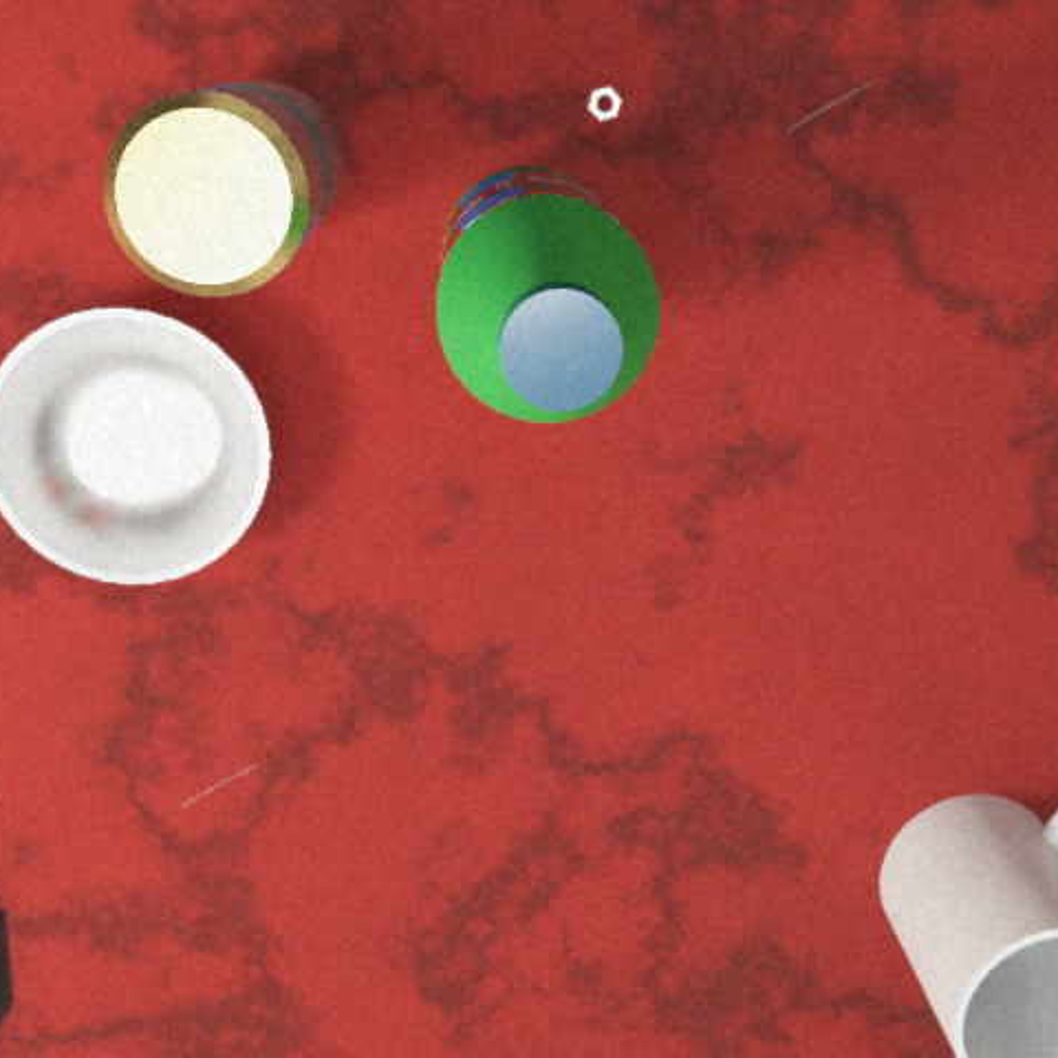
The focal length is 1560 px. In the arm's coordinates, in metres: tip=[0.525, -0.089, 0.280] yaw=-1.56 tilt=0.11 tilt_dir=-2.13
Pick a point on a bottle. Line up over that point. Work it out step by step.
Bottle: pixel (538, 278)
Going straight down, the gripper lands at: (495, 277)
Error right in the picture ≈ 0.011 m
Error up in the picture ≈ 0.002 m
Picture right, in the arm's axes = (cos(yaw), sin(yaw)) = (cos(-1.56), sin(-1.56)) = (0.011, -1.000)
Picture up, in the arm's axes = (-sin(yaw), cos(yaw)) = (1.000, 0.011)
Move = error right × picture right + error up × picture up = 0.011 × (0.011, -1.000) + 0.002 × (1.000, 0.011) = (0.002, -0.011) m
Target = tip + move = (0.525, -0.089) + (0.002, -0.011) = (0.527, -0.100) m
Distance to move = √(0.002² + (-0.011)²) = 0.011 m
Already lined up (within 0.02 m)? 0.011 < 0.02, so yes
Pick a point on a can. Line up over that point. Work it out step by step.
Can: pixel (221, 184)
Going straight down, the gripper lands at: (495, 277)
Error right in the picture ≈ -0.070 m
Error up in the picture ≈ 0.023 m
Picture right, in the arm's axes = (cos(yaw), sin(yaw)) = (cos(-1.56), sin(-1.56)) = (0.011, -1.000)
Picture up, in the arm's axes = (-sin(yaw), cos(yaw)) = (1.000, 0.011)
Move = error right × picture right + error up × picture up = -0.070 × (0.011, -1.000) + 0.023 × (1.000, 0.011) = (0.022, 0.070) m
Target = tip + move = (0.525, -0.089) + (0.022, 0.070) = (0.547, -0.019) m
Distance to move = √(0.022² + 0.070²) = 0.073 m
Already lined up (within 0.02 m)? 0.073 ≥ 0.02, so no
